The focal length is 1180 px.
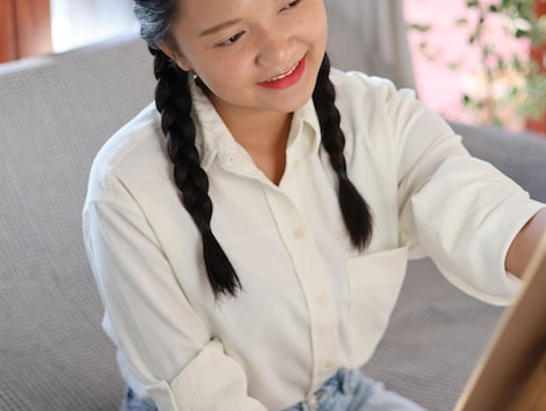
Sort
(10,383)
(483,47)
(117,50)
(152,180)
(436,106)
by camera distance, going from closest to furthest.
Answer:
(152,180)
(10,383)
(117,50)
(483,47)
(436,106)

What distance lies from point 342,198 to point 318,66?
201mm

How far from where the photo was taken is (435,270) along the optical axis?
2504mm

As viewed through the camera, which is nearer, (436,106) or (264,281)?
(264,281)

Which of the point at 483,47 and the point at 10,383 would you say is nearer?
the point at 10,383

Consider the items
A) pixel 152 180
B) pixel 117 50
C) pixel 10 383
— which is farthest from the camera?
pixel 117 50

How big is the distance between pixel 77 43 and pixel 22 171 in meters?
0.66

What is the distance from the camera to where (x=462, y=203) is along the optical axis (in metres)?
1.43

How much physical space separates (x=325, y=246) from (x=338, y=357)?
170mm

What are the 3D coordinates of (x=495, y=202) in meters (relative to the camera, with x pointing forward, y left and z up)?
(1.40, -0.26, 0.00)

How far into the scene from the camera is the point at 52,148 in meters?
2.06

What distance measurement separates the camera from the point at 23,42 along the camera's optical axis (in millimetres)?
2441

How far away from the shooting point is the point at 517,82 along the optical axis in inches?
142

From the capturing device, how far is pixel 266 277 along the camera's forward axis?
1503 mm

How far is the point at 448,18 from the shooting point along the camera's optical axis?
3651mm

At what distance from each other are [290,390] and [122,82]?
0.84 meters

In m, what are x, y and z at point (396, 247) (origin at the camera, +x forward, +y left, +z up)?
(1.61, -0.17, -0.06)

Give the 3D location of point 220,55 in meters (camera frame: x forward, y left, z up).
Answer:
(1.37, 0.06, 0.17)

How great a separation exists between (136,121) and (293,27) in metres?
0.26

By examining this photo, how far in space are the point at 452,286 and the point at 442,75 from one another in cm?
143

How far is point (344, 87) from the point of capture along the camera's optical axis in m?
1.60

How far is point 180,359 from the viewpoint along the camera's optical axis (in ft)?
4.65

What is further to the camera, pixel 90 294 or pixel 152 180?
pixel 90 294
